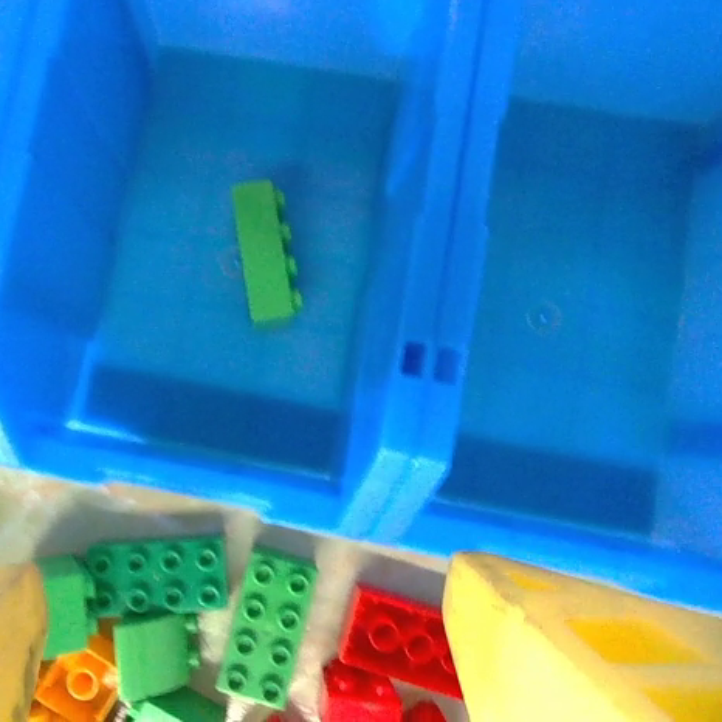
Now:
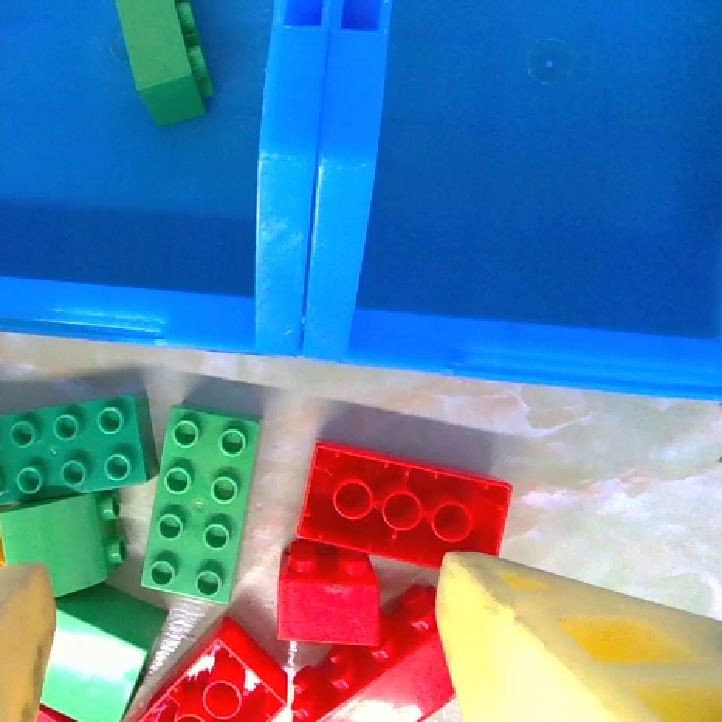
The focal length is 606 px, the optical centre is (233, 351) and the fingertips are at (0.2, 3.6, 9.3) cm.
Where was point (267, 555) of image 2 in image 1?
[310, 669]
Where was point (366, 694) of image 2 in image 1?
out of view
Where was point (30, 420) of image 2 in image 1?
[142, 553]
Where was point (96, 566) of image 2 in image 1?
[182, 671]
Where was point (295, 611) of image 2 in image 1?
[338, 721]
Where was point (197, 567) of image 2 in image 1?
[263, 679]
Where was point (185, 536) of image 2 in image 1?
[255, 654]
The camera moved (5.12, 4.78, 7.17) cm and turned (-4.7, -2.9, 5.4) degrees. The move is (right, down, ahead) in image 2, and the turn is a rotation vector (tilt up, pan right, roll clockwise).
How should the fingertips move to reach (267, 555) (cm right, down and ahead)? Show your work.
In image 1: (310, 669)
Lens distortion: small
Without the rotation = (310, 669) rotated by (4.7, 2.9, -5.4) degrees = (364, 601)
Shift in x = 364 - 267 = 97 px
Pixels from centre = 364 - 233 = 131 px
Depth = (focal length · move right - pixels from centre · move ahead) / shift = (606 · 5.12 - 131 · 7.17) / 97 = (3102.72 - 939.27) / 97 = 2163.45 / 97 = 22.3 cm
Right of the camera = (x - centre x) · depth / focal length = (267 - 233) · 22.3 / 606 = 1.3 cm
Down from the camera = (y - centre y) · depth / focal length = (555 - 351) · 22.3 / 606 = 7.5 cm
Offset = (right, down, depth) - fingertips = (1.3, 7.5, 22.3) - (0.2, 3.6, 9.3) = (1.1, 3.9, 13.0) cm
Would closing now pinch that exact spot? no
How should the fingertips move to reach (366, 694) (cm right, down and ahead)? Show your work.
In image 1: out of view, so can't triangulate
Depth by eye ≈ 18.6 cm
Right of the camera ≈ 4.1 cm
Down from the camera ≈ 10.7 cm
Offset = (right, down, depth) - fingertips = (4.1, 10.7, 18.6) - (0.2, 3.6, 9.3) = (3.9, 7.1, 9.3) cm
Would closing now pinch that exact spot? no
